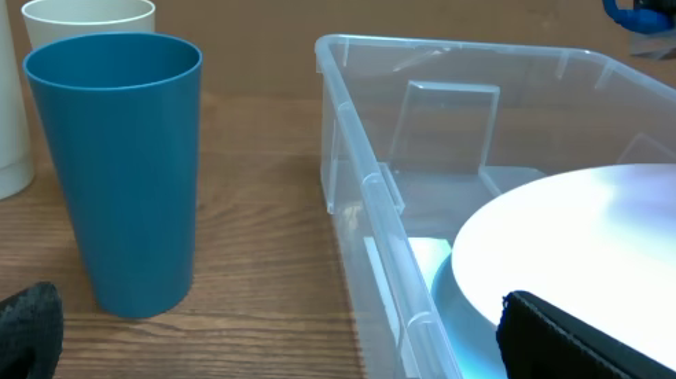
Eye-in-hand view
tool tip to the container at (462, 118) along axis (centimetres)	34.3
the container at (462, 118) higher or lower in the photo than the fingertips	higher
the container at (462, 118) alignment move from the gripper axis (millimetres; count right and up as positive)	(+178, -97)
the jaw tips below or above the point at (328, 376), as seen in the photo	above
